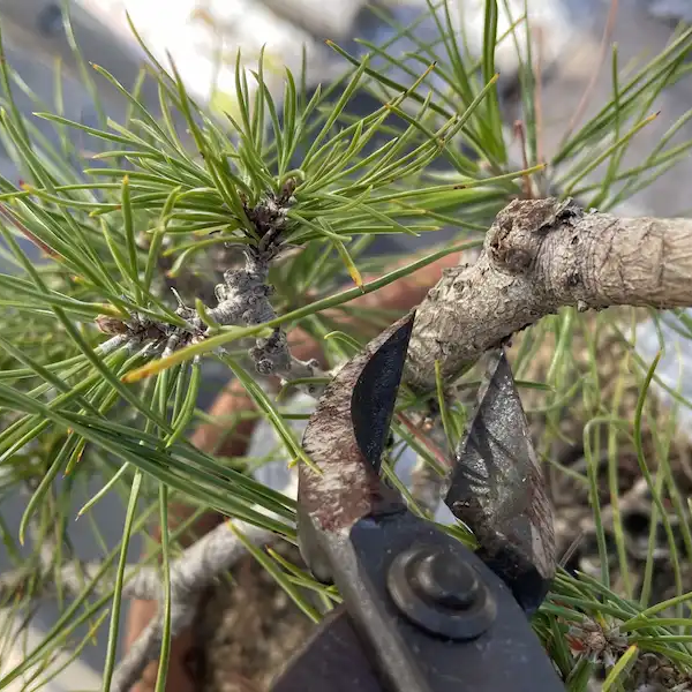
The distance of the shear pivot bolt @ 441,593 from the black metal blade @ 350,446 is about 22mm.
Based on the photo, the length of the shear pivot bolt @ 441,593 is estimated at 14mm.
